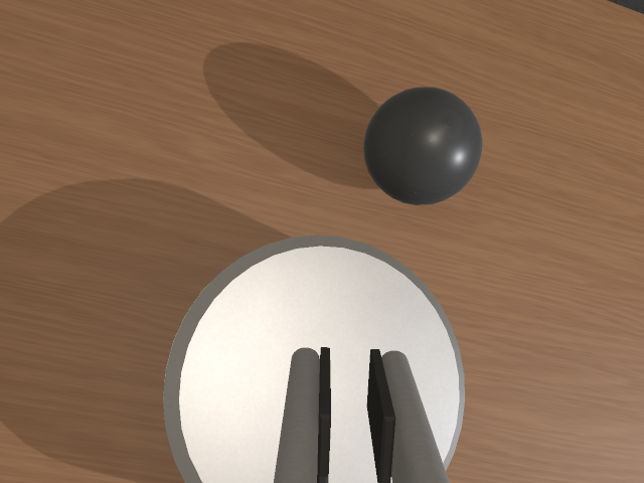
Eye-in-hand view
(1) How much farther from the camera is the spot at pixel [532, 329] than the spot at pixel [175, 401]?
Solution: about 2.6 in
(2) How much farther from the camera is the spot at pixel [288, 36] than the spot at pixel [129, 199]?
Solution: about 1.0 in
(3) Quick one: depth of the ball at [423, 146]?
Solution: about 6.0 in
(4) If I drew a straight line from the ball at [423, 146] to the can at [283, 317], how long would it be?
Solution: about 2.6 in
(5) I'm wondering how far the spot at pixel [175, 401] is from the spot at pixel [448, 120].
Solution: about 4.4 in
